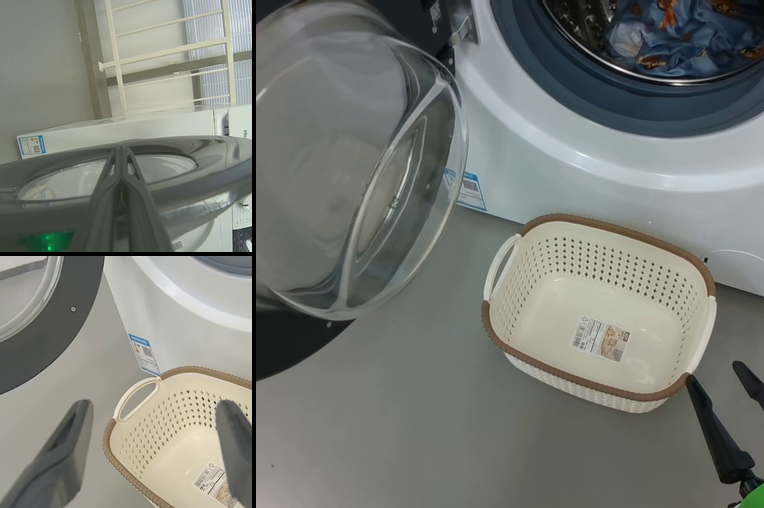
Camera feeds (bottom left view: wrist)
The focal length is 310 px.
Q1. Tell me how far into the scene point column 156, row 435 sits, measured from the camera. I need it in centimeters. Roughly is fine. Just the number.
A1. 55

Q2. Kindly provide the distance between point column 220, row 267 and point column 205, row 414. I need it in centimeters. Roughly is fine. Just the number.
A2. 26

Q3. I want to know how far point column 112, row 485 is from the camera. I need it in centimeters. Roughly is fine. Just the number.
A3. 56

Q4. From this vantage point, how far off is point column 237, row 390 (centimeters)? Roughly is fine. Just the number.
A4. 47

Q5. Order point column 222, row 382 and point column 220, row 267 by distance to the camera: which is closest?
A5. point column 220, row 267

